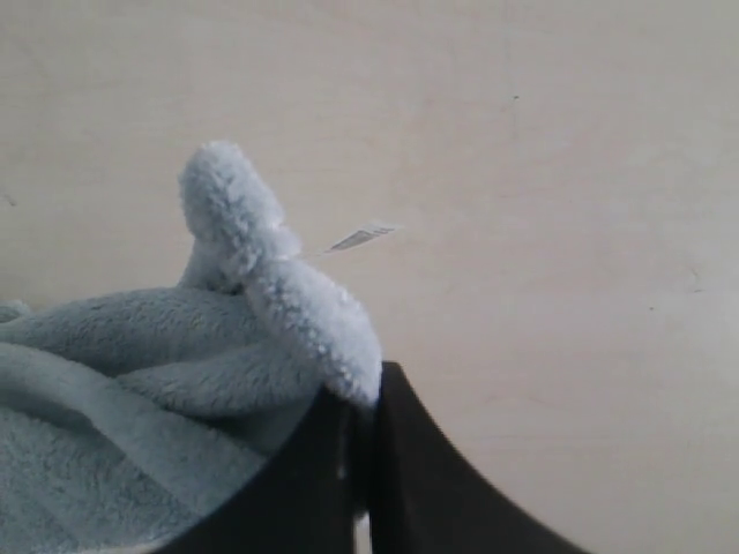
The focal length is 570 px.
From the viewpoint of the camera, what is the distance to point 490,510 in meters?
0.068

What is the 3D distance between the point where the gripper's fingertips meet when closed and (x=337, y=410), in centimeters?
2.7

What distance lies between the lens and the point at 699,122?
1.220ft

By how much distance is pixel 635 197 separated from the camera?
0.357m

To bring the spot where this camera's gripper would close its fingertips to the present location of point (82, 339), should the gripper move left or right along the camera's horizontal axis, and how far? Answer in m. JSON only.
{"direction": "left", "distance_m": 0.065}

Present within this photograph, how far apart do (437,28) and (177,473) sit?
0.966 feet

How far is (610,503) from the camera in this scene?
33.4 centimetres

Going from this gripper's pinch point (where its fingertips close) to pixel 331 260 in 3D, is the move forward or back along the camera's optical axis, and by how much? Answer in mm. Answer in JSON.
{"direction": "forward", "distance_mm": 192}

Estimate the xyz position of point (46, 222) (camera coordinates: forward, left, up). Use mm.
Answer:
(283, 158, 15)

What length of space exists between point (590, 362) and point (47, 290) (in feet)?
0.978

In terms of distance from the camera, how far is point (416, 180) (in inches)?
12.87

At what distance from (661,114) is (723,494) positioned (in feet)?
0.783

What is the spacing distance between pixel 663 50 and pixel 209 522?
404 mm

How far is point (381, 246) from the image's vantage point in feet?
1.047

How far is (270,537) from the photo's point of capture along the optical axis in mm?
60

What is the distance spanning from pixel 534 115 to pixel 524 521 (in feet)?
1.029

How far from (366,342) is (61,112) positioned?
0.254 m

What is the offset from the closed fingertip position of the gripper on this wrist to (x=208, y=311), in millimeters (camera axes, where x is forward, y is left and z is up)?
(5, 35, 19)

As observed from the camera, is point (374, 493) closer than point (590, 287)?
Yes

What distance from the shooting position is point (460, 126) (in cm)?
33.6

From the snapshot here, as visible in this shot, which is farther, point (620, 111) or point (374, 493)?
point (620, 111)

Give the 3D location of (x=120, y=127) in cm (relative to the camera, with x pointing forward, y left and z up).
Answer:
(29.5, 12.7, 6.4)

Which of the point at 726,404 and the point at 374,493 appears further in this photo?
the point at 726,404

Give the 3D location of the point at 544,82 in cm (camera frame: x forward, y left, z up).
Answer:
(35.0, -10.8, 10.4)

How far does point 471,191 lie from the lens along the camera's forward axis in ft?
1.096
